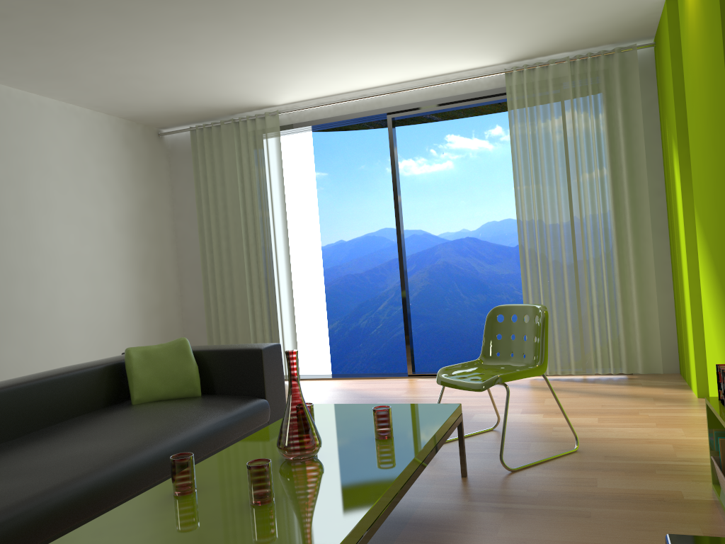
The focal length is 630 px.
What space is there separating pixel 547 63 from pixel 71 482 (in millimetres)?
4543

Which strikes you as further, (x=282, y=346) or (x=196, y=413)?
(x=282, y=346)

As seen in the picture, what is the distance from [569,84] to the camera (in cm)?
505

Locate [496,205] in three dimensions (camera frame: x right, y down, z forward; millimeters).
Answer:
(2464, -1216, 11529)

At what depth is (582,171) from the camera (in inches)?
200

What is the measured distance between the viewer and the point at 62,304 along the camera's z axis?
512cm

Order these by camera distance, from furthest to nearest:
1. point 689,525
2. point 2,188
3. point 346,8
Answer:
point 2,188 → point 346,8 → point 689,525

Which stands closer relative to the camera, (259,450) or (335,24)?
(259,450)

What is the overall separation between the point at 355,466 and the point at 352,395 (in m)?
3.00

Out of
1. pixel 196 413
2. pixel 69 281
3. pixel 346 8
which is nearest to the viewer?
pixel 196 413

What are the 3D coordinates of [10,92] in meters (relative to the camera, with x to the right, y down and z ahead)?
(-2.69, -1.38, 4.81)

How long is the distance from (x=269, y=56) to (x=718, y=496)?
3864 millimetres

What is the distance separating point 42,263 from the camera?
4.97 meters

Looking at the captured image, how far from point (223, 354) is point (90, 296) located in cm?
231

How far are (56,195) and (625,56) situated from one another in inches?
185

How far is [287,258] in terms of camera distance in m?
5.98

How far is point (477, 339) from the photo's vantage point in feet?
38.4

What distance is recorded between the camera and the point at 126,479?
2454 mm

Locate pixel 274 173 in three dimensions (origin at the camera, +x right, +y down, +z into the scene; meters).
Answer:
(-0.84, -0.94, 6.00)

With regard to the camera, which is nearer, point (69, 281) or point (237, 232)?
point (69, 281)

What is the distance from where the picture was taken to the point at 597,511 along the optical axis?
8.09 feet

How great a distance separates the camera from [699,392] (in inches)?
163

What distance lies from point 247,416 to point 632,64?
3.94 m
